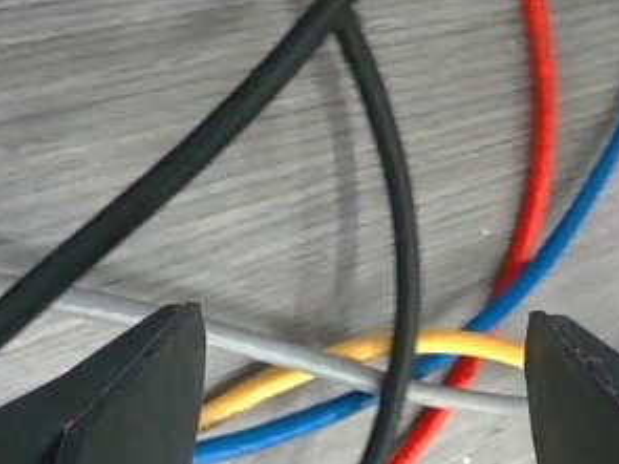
Of point [265, 357] and point [565, 330], the more distant from the viewpoint is point [265, 357].
Checking point [108, 364] against point [252, 429], the one with less depth is point [108, 364].
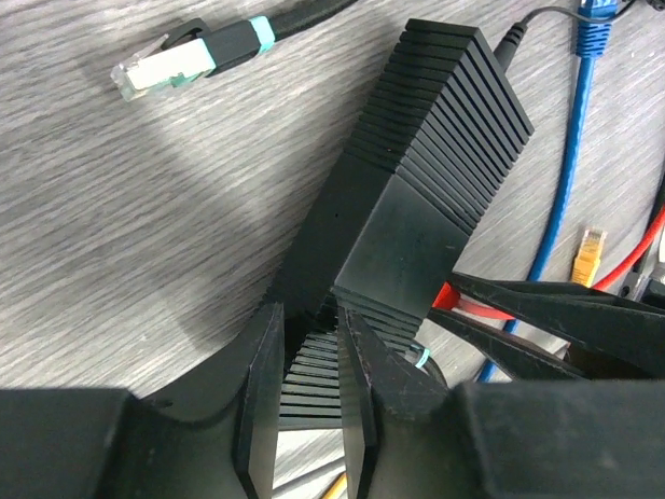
Of point [426, 246] and point [24, 88], the more distant from the viewpoint is point [426, 246].
Checking point [370, 111] against point [44, 152], the one with less depth is point [44, 152].
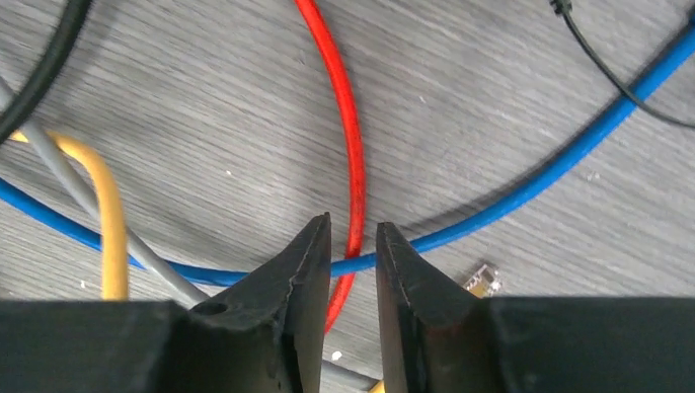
Of point [527, 153] and point [310, 230], the more distant from the viewpoint is point [527, 153].
Checking point [309, 28] against point [665, 247], the one with less depth is point [309, 28].
